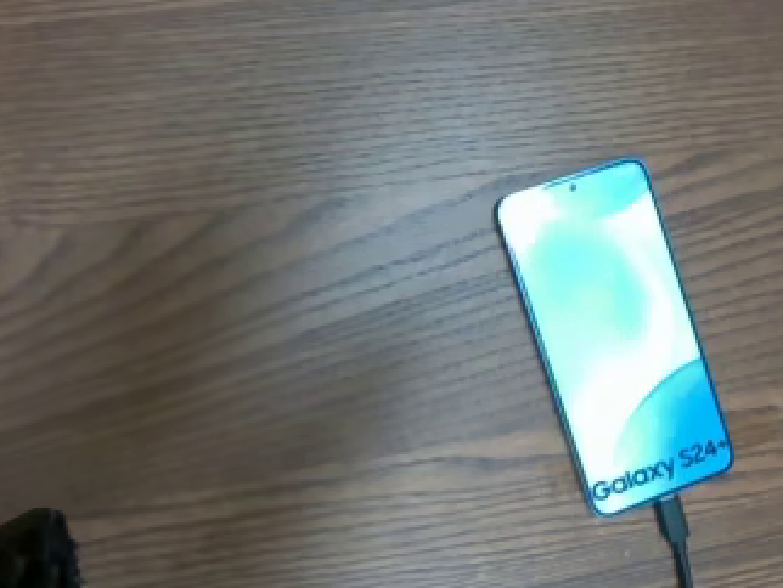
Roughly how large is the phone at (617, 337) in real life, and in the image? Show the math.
True size ≈ 15.6 cm
Endpoints: (566, 178), (667, 493)
Apparent size = √((667 - 566)² + (493 - 178)²) = 331 px
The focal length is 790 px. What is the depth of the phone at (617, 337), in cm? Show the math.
Depth = focal length × true size / apparent size = 790 × 15.6 / 331 = 37.2 cm
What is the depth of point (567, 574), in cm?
37.5
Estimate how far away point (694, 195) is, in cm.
38.8
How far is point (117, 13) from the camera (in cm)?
34.2
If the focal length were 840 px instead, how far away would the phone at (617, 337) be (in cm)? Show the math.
Depth = focal length × true size / apparent size = 840 × 15.6 / 331 = 39.6 cm
